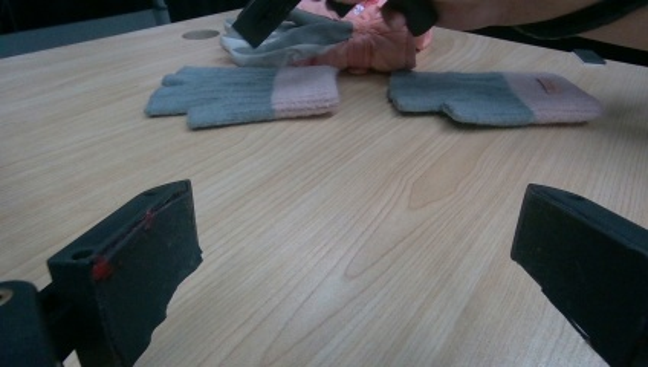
In the real scene, the spot at pixel (314, 94) and the spot at pixel (625, 309) are separated by 23.2 cm, point to point.
The distance from the camera to the spot at pixel (483, 173) is 21.1 cm.
The segment joining the spot at pixel (233, 173) and the spot at pixel (413, 289) has a length of 12.7 cm.
Between the spot at pixel (625, 309) and the spot at pixel (550, 80), the lens is nearest to the spot at pixel (625, 309).
Depth comparison of the spot at pixel (413, 289) and the spot at pixel (233, 173): the farther is the spot at pixel (233, 173).
The photo places the spot at pixel (126, 127) at a depth of 25.4 cm.
From where the picture was taken, the spot at pixel (314, 94) is about 26.3 cm away.
The Euclidean distance from the spot at pixel (483, 173) to the spot at pixel (126, 127) measures 26.1 cm.
